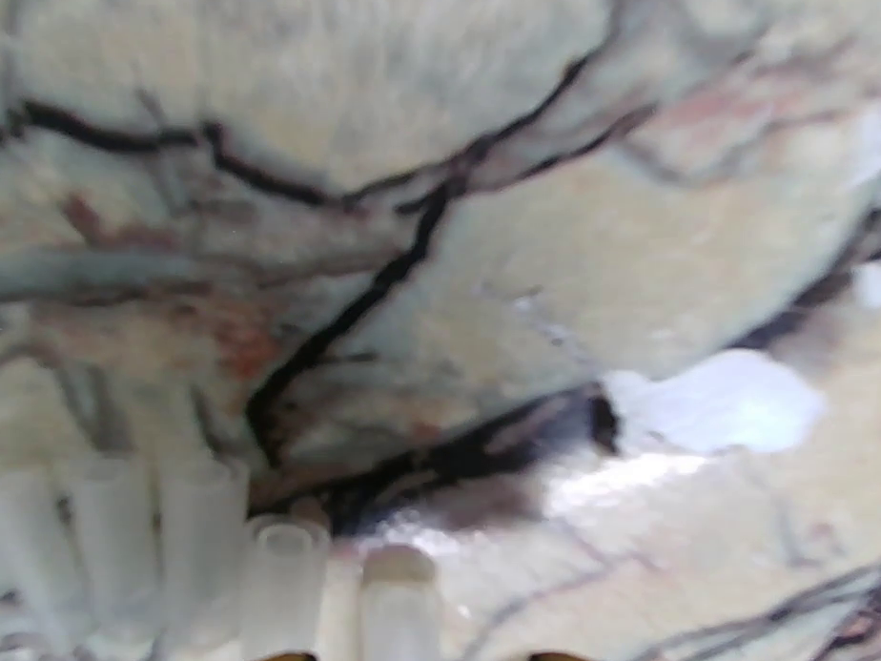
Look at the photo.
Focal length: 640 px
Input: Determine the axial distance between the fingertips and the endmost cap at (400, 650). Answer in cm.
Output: Approx. 2.1 centimetres
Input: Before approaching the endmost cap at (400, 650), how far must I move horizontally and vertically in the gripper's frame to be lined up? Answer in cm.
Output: 0.1 centimetres to the right, then 2.6 centimetres down
